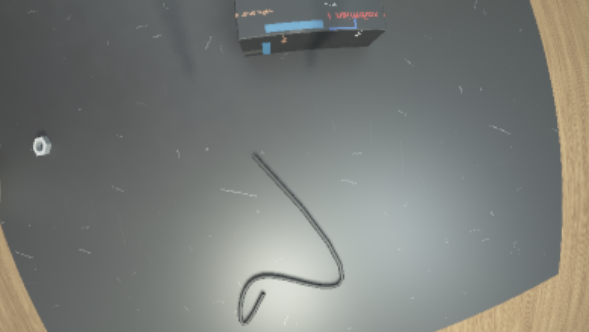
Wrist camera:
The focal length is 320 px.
> If you measured straight from the spot at column 26, row 209 to the nut at column 38, row 145 with a ruler, what would you get (inches)?
3.2
> If you measured straight from the spot at column 388, row 224 to the spot at column 499, row 218 with a ruler, what would you get (inches)?
5.9
> If you measured straight from the spot at column 308, row 97 to the spot at column 580, row 325 with a ruler, what would you get (inches)?
105.6
